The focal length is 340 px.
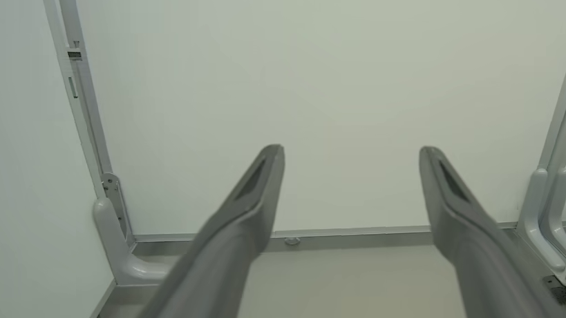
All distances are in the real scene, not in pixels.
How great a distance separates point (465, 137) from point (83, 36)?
2.403 feet

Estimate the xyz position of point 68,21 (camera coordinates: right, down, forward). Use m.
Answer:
(-0.342, -0.222, 0.585)

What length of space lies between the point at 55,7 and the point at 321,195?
0.55 metres

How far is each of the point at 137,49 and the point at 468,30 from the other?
589 millimetres

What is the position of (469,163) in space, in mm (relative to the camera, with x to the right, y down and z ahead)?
(408, 11, 692)

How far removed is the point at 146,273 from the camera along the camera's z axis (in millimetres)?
677

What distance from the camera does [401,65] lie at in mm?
603

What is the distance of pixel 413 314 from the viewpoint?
65.0 cm

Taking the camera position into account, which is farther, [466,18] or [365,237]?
[365,237]

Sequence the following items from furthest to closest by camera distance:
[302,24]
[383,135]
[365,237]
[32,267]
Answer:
[365,237] > [383,135] > [302,24] > [32,267]

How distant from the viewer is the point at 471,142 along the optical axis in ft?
2.20

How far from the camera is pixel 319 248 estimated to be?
2.730ft

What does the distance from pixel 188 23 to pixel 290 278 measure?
1.797 ft

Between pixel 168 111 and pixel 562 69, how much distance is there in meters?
0.78

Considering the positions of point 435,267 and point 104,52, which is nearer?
point 104,52

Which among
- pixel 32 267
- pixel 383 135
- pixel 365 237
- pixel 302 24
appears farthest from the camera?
pixel 365 237

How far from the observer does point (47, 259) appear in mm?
514

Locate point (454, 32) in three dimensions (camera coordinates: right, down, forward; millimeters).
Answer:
(313, -233, 570)

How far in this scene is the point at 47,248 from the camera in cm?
51.3

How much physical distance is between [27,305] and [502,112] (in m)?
0.84

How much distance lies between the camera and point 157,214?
77.0 cm

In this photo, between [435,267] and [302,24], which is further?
[435,267]

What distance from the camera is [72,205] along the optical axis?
56.1 cm
